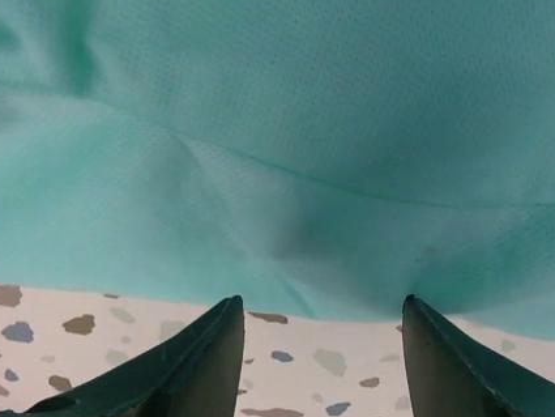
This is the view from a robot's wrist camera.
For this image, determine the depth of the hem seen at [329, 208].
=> The camera is 151 mm from the hem seen at [329, 208].
